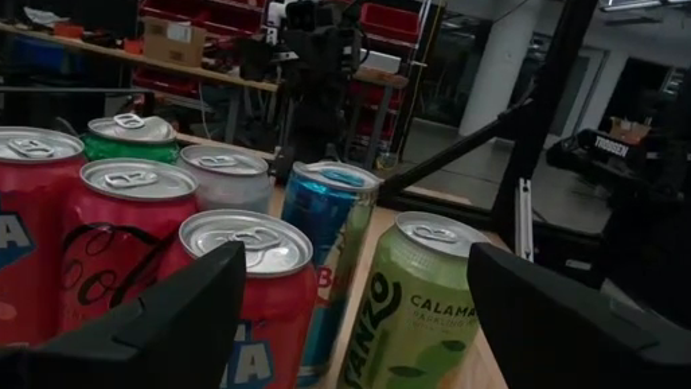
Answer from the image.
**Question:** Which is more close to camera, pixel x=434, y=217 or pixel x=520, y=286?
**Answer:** Pixel x=520, y=286 is nearer the lens.

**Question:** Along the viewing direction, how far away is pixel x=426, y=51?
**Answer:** Roughly 4.91 m from the viewpoint.

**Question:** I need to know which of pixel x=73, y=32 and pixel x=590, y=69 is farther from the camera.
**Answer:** My answer is pixel x=590, y=69.

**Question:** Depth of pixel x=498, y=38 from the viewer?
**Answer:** Depth: 5.34 m.

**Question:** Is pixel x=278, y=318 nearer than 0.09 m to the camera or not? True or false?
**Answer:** false

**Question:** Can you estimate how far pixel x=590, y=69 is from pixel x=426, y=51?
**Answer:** My estimate is 2.23 m.

